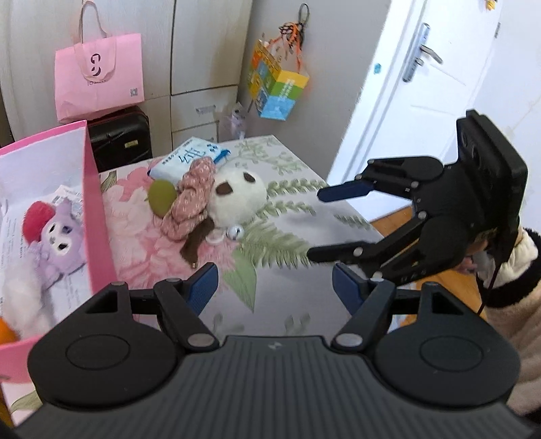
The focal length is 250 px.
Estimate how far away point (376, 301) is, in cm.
7.9
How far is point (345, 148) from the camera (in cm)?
76.8
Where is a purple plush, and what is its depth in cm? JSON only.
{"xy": [59, 253], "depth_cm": 20.1}
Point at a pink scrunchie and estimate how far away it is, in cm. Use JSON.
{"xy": [186, 212], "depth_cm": 26.8}
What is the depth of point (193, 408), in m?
0.036
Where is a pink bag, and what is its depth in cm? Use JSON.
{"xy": [98, 76], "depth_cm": 57.5}
